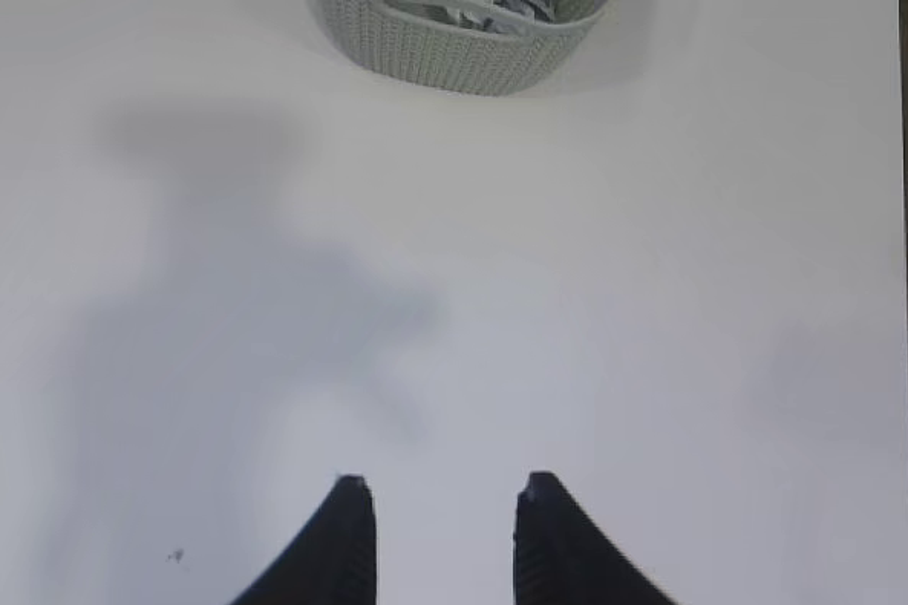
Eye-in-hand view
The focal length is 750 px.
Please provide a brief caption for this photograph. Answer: A grey-green basket rests at the top of a pale surface, with two dark gripper fingers in the foreground.
Which gripper-frame move puts the fingers right at the basket at pixel (447, 37)? I need it in centimeters. Reply in plain English. Answer: The displacement from the fingertips to the basket at pixel (447, 37) in the end-effector frame is 0.8cm to the right, 5.5cm up and 28.4cm forward.
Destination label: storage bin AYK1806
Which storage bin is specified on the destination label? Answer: The label specifies storage bin AYK1806.
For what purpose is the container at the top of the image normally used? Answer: It is normally used for holding or storing small items.
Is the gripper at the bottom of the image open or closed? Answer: The gripper is open.
